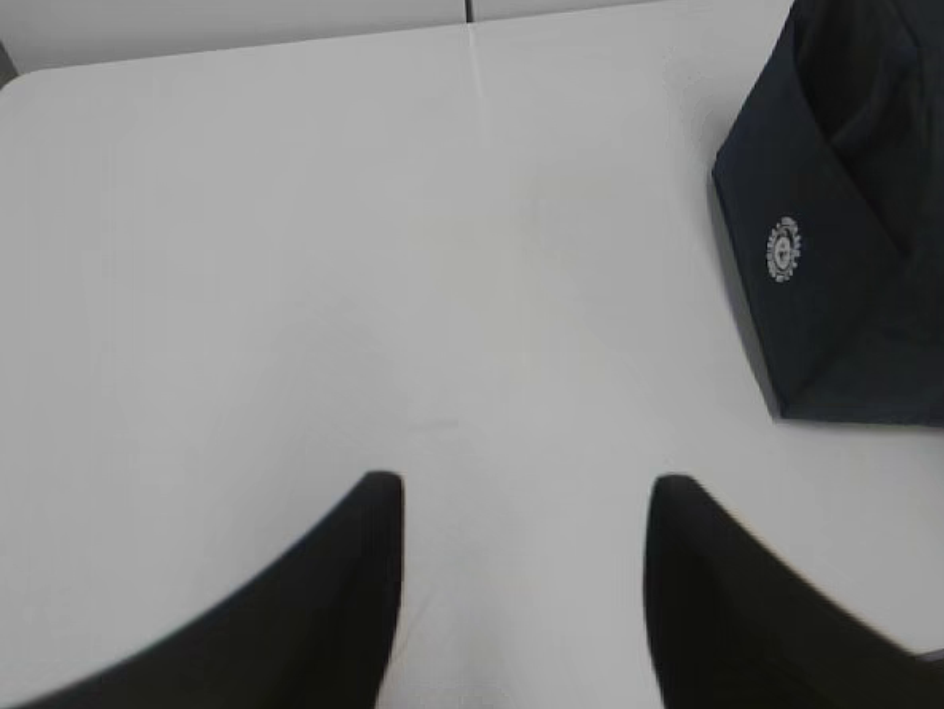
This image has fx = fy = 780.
Question: distance from camera to the bag fabric at pixel (868,163), in cm? Leave out the unit.
Answer: 35.7

Question: You're trying to reach the bag fabric at pixel (868,163). Move left or right?
Answer: right

Question: Quick one: in the hand's frame, is the bag fabric at pixel (868,163) up or down from the tool line, and how far, in cm? Leave out the unit. Positive means down.
Answer: -0.6

